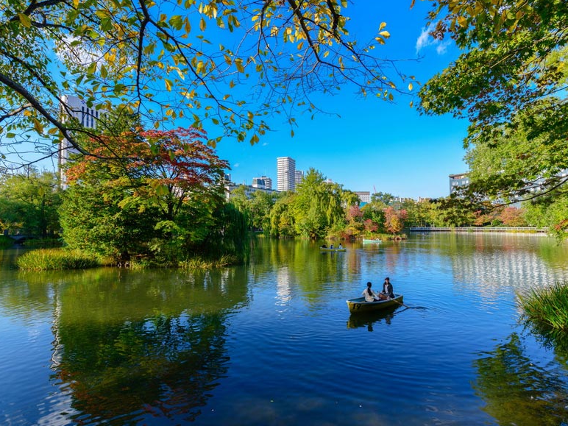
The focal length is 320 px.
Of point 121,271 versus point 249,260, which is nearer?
point 121,271

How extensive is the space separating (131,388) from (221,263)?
1546 cm

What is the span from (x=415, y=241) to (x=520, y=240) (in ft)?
53.1

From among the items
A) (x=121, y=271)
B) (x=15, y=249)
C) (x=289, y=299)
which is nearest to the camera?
(x=289, y=299)

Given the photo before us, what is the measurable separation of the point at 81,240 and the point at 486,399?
2311 centimetres

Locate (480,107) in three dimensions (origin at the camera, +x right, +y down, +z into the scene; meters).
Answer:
(4.25, -2.29, 6.85)

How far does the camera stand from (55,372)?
285 inches

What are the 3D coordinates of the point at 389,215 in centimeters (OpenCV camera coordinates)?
(1978, 43, 5948)

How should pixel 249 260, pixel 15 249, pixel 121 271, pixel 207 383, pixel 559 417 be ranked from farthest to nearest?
pixel 15 249 > pixel 249 260 > pixel 121 271 > pixel 207 383 > pixel 559 417

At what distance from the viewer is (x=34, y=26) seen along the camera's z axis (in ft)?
16.6

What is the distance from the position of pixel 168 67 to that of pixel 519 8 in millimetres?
3808

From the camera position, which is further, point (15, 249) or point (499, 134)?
point (15, 249)

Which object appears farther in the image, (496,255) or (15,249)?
(15,249)

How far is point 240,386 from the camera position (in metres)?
6.61

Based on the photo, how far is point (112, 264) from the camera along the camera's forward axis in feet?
73.2

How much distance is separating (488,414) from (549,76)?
6609mm

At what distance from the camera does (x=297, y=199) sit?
60.8 metres

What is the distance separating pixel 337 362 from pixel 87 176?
19.7 meters

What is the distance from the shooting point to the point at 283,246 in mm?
41279

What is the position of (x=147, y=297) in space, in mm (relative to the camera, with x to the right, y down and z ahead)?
(-5901, 3664, 13909)

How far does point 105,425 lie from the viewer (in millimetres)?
5414

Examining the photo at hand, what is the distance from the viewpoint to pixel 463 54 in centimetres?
718

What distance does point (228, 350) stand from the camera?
8.45 metres
